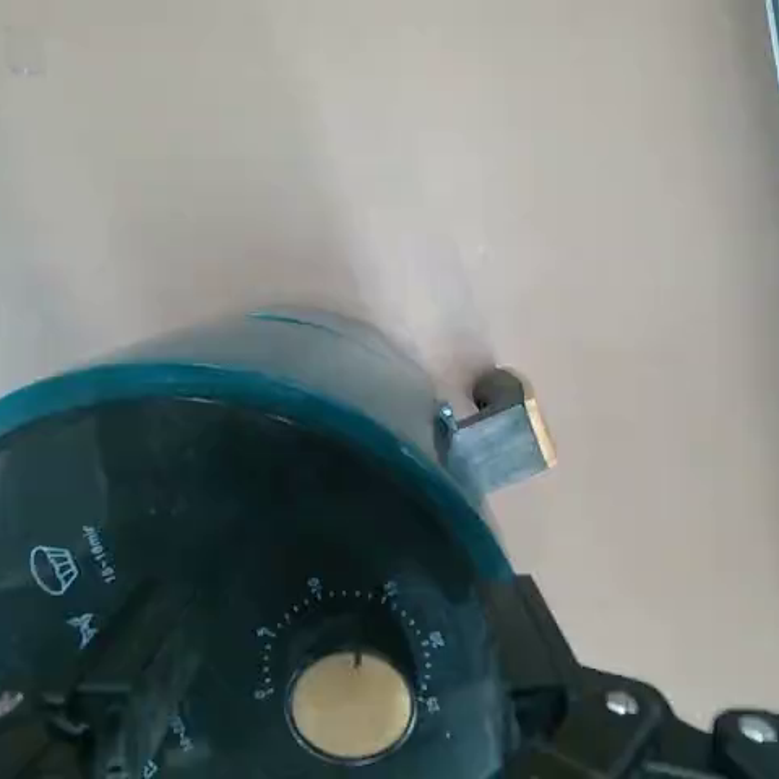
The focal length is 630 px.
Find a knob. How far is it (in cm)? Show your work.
Position in the image: (354, 705)
Edges: (291, 705), (411, 705)
Size in pixels = 411 − 291 = 120 px
Physical size ≈ 3.1 cm
Distance = focal length × physical size ÷ size in pixels = 630 × 3.1 ÷ 120 = 16.3 cm
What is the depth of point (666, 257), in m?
0.418
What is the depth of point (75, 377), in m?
0.168
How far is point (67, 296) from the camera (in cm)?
41.7
